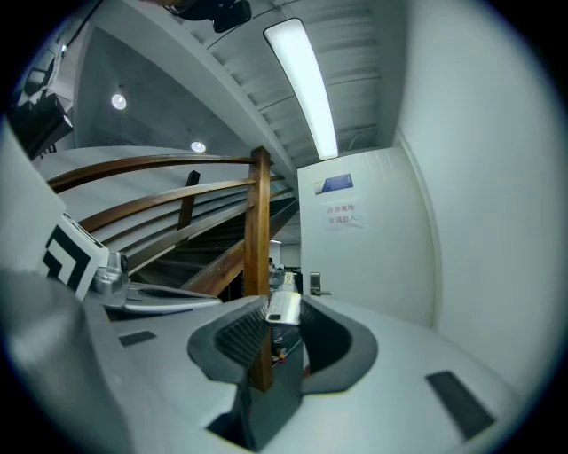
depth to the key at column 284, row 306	95 millimeters
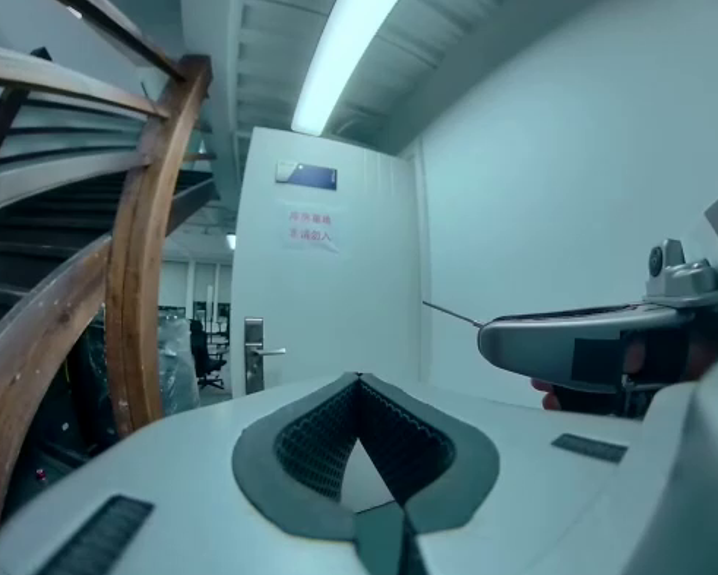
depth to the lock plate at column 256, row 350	774 millimeters
